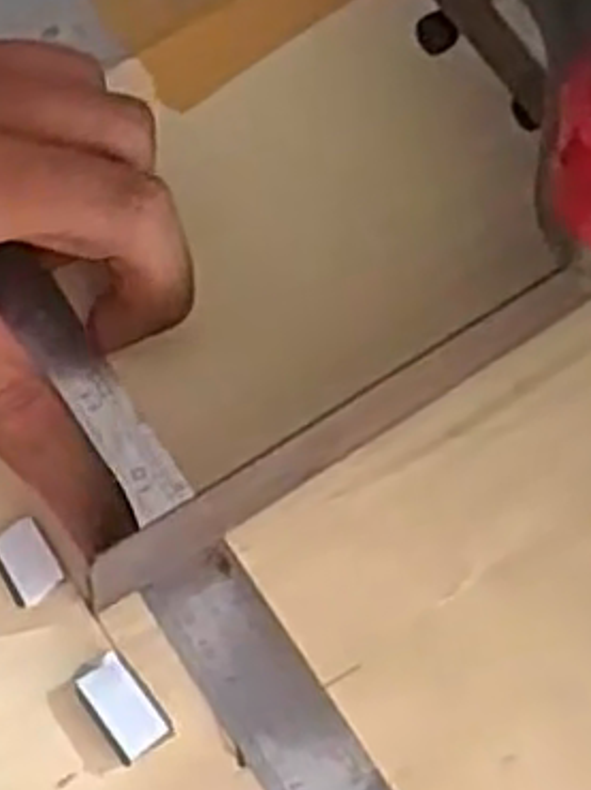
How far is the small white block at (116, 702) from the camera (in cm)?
31.1
